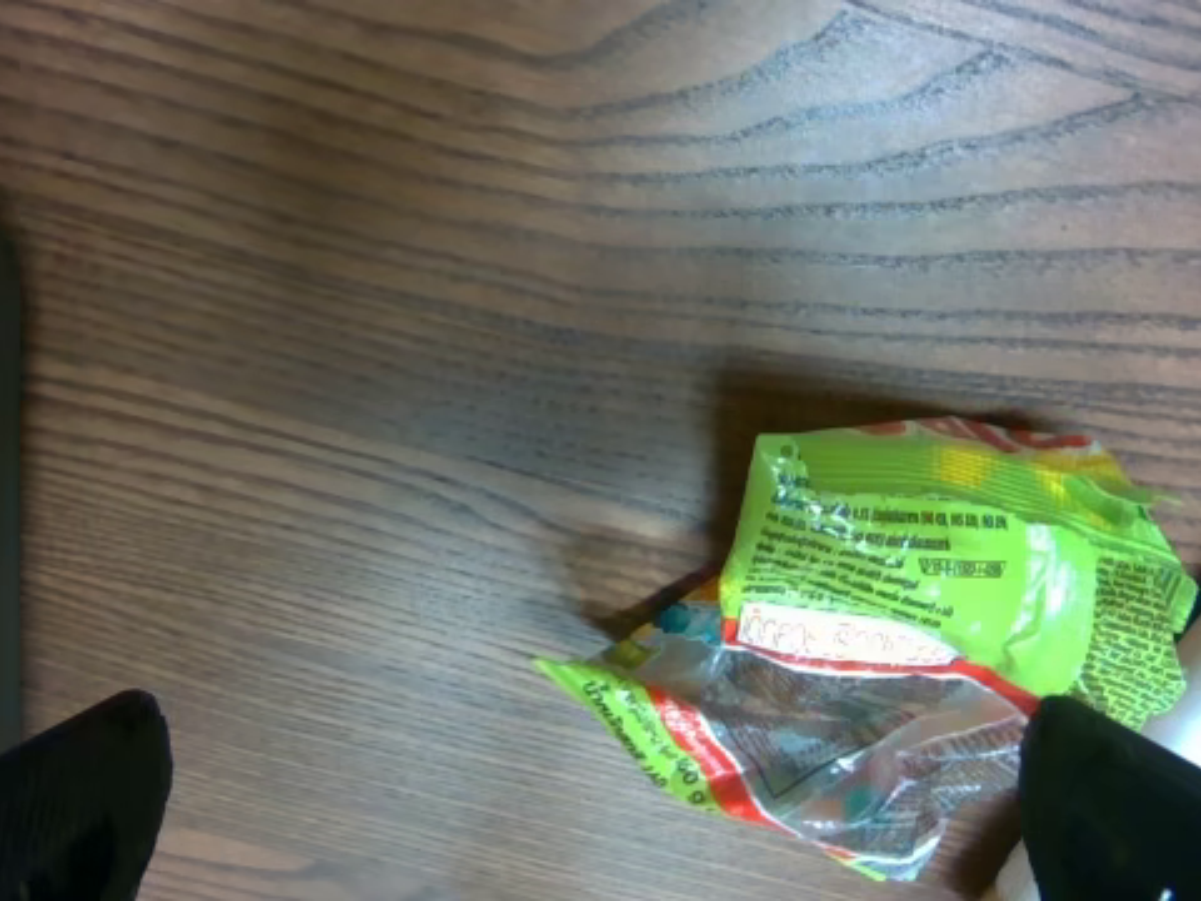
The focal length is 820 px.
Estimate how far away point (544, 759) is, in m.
0.26
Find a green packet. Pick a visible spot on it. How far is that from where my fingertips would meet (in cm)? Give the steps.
Where the fingertips would meet: at (574, 741), depth ≈ 9.5 cm
Green packet: at (957, 584), depth ≈ 16.0 cm
Forward = object depth - fingertip depth = 16.0 - 9.5 = 6.5 cm
Right of the fingertips ≈ 7.5 cm
Down from the fingertips ≈ -0.8 cm
Straight-line distance = √(forward² + right² + down²) = √(6.5² + 7.5² + (-0.8)²) = 10.0 cm
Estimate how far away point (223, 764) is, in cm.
26.7
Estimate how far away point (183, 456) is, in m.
0.22
